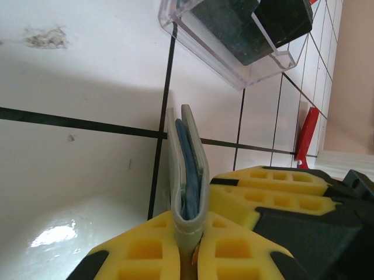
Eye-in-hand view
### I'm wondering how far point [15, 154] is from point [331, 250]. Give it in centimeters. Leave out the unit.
12.6

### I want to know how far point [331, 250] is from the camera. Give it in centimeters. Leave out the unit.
9.2

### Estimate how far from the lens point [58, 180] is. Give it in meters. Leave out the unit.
0.094

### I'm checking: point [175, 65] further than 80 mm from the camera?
yes

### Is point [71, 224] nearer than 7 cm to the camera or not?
no

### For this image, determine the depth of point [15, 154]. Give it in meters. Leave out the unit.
0.081

